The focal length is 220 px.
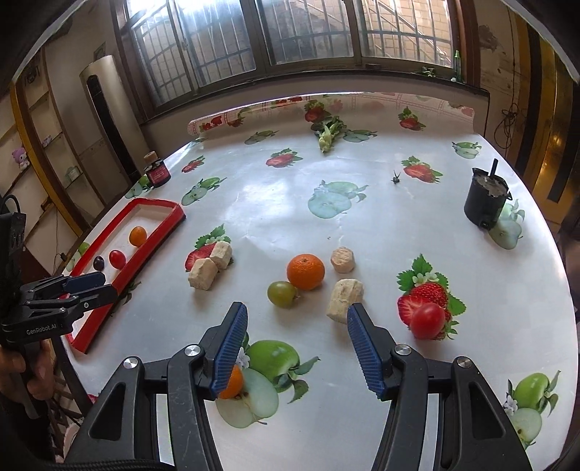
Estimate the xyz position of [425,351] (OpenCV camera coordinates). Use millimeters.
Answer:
(112, 89, 155)

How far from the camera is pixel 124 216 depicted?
39.1 centimetres

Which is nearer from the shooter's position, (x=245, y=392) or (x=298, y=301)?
(x=245, y=392)

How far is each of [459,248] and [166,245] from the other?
1.349 ft

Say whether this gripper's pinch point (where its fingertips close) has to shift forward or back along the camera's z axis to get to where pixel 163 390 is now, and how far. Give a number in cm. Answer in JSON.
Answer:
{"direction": "back", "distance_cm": 6.8}

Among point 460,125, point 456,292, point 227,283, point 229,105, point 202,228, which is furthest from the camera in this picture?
point 229,105

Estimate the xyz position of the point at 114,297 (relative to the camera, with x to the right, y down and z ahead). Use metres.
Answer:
(-0.174, 0.045, 0.157)

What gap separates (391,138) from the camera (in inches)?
16.92

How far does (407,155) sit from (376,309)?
331 millimetres

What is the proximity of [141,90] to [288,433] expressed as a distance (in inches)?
99.67

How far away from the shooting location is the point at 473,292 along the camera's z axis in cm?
17.6

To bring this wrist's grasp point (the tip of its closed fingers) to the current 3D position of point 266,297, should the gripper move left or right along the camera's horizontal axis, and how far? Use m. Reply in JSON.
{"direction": "left", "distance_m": 0.031}

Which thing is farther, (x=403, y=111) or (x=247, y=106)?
(x=247, y=106)

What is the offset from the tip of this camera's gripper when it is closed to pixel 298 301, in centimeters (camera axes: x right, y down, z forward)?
(0.2, 1.5, 8.4)

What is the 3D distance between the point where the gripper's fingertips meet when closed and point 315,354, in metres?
0.073

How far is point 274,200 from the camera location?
1.090 ft

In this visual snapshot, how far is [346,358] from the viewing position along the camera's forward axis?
0.555 ft

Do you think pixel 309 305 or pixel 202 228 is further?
pixel 202 228

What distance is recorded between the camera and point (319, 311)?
203mm

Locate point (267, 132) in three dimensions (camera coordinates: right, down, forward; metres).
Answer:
(-0.080, -0.333, 0.568)

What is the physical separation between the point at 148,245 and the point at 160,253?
25mm

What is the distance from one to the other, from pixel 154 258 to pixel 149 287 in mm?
58

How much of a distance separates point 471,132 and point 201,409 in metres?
0.722

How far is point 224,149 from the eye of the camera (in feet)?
1.787

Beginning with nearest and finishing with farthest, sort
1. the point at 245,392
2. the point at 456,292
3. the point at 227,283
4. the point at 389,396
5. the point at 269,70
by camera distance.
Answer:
the point at 389,396
the point at 245,392
the point at 456,292
the point at 227,283
the point at 269,70

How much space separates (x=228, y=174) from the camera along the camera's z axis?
42.6 centimetres

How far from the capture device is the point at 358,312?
0.106 metres
